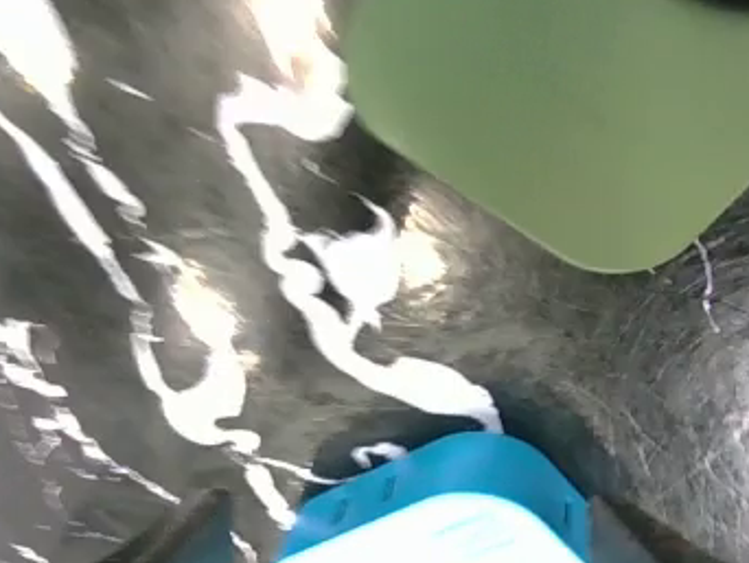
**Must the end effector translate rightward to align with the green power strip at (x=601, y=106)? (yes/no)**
yes

